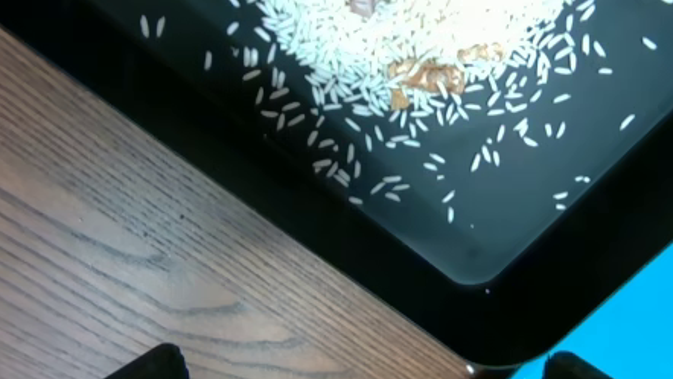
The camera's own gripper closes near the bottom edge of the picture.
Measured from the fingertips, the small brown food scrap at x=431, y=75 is 4.6 in away.
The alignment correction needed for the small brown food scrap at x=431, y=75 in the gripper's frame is 0.9 in to the right and 1.3 in up.
